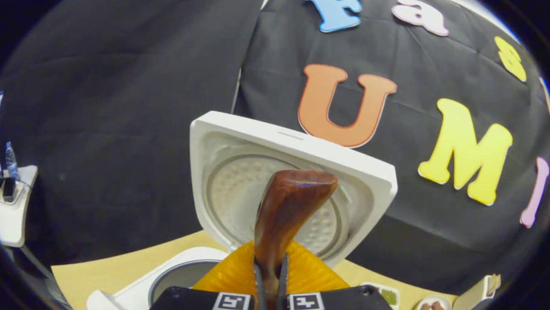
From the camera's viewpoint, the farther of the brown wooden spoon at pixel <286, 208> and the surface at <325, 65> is the surface at <325, 65>.
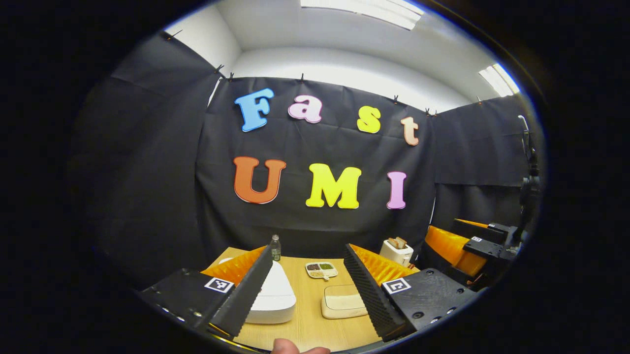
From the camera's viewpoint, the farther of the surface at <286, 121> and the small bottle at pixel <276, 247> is the surface at <286, 121>.
